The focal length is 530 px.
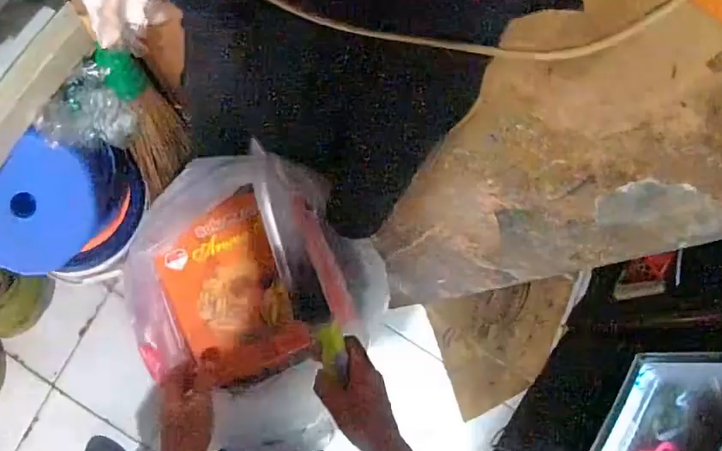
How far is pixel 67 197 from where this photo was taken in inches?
26.84

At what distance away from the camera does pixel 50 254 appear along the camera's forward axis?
0.684m

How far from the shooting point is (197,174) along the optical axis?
60.3 centimetres

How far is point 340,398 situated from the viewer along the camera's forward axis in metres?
0.535

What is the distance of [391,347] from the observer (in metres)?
1.361

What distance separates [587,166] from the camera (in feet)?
1.543

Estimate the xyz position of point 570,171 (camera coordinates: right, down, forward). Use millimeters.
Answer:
(210, -58, 492)

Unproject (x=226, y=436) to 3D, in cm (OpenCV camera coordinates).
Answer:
(-15.2, 24.9, 57.3)

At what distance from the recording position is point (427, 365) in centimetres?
137.0

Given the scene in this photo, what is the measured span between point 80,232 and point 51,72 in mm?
252

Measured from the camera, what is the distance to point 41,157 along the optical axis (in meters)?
0.641

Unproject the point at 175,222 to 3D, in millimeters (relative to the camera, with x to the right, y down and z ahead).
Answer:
(-221, -5, 607)

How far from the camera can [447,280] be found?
0.929m
